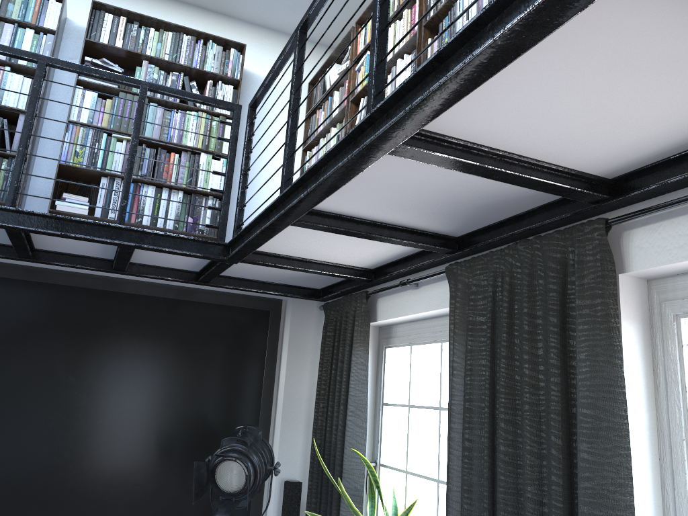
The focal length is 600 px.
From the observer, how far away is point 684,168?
68.5 inches

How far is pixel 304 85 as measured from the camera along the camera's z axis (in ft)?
15.5

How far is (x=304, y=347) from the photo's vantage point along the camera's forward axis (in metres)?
4.25

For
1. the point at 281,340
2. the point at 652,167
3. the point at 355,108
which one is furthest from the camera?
the point at 281,340

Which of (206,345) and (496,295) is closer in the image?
(496,295)

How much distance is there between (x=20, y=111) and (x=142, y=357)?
1706 millimetres

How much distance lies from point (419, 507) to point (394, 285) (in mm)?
1143

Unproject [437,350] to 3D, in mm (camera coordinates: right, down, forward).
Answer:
(496, 615, 3150)

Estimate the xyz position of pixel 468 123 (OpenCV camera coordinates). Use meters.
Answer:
(0.34, -0.31, 1.64)

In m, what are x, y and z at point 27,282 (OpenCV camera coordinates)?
(-1.99, 0.30, 3.75)

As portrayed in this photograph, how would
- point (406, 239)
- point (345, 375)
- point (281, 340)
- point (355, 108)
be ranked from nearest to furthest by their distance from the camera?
point (406, 239) < point (345, 375) < point (355, 108) < point (281, 340)

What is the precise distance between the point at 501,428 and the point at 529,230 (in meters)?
0.75

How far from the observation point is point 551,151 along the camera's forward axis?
1780 mm

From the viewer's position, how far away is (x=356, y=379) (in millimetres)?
3435

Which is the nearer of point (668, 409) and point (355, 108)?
point (668, 409)

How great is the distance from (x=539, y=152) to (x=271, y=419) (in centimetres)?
303

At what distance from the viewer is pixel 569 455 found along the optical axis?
191 cm

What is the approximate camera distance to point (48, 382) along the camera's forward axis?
145 inches

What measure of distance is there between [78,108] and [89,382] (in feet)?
5.66

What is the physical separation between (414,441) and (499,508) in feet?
3.70

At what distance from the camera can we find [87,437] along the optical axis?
145 inches

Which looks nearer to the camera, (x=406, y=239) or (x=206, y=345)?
(x=406, y=239)

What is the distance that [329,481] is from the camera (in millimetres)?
3455
